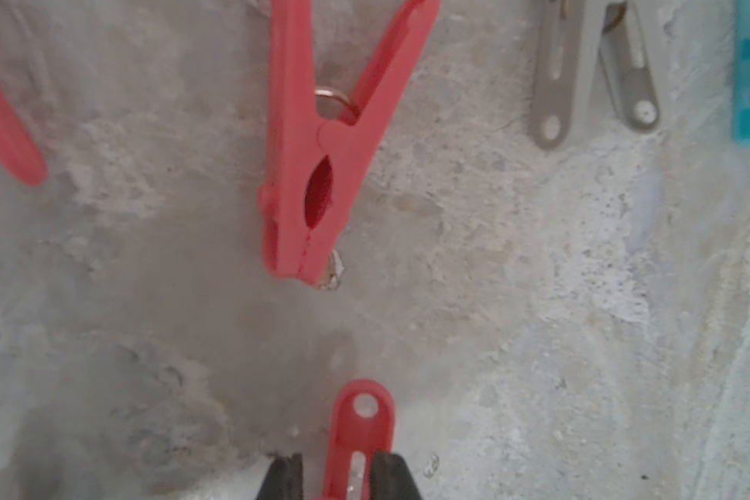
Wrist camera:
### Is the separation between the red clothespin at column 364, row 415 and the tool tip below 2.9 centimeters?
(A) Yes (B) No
A

